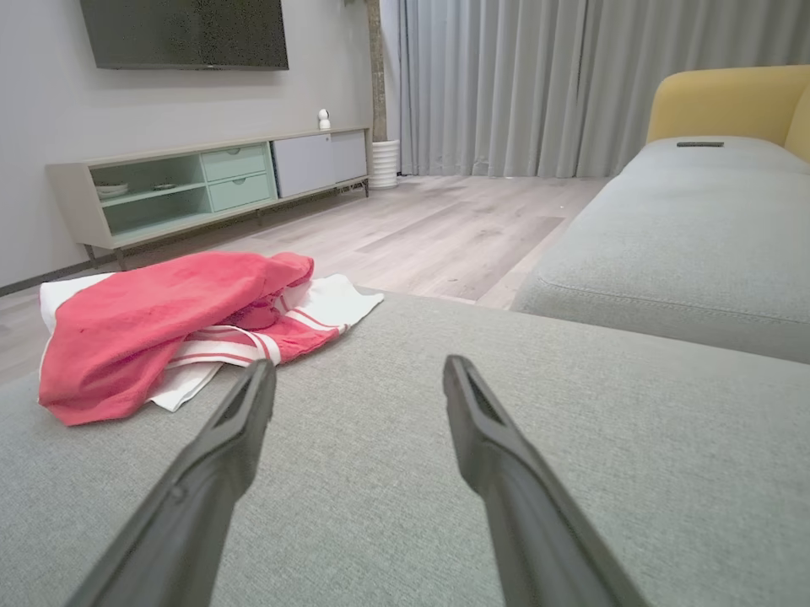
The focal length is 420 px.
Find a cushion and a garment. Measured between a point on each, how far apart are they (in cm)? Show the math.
Cushion: at (718, 448), depth ≈ 22.9 cm
Garment: at (159, 321), depth ≈ 34.9 cm
Gap in the image plane ≈ 37.7 cm
Depth gap = 34.9 - 22.9 = 12.0 cm
Straight-line distance = √(gap in the image plane² + depth gap²) = √(37.7² + 12.0²) = 39.6 cm
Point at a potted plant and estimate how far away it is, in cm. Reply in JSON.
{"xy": [384, 146], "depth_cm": 338.3}
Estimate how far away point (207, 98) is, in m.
2.422
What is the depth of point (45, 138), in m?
1.844
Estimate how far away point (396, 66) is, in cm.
380.0
